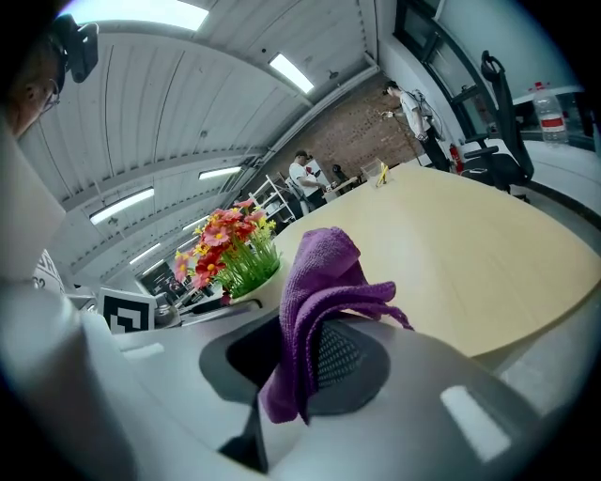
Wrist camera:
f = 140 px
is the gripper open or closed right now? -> it looks closed, pinching the fabric it's holding.
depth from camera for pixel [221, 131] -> Close to 225 centimeters.
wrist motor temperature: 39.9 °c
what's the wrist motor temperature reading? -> 39.9 °c
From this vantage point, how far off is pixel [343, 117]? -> About 273 centimeters.
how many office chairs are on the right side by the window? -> there's one office chair there.
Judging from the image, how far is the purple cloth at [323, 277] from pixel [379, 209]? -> Looks like 38 centimeters.
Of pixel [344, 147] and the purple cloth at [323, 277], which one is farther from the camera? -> Pixel [344, 147] sits farther back.
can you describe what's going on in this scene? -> a gripper is holding a purple cloth next to a light wooden table, with a pot of red, pink and yellow flowers beside it. behind that is a big workshop-like room with a brick wall, a white ceiling with long lights and a few people standing around. a black office chair and a plastic bottle are off to the right.
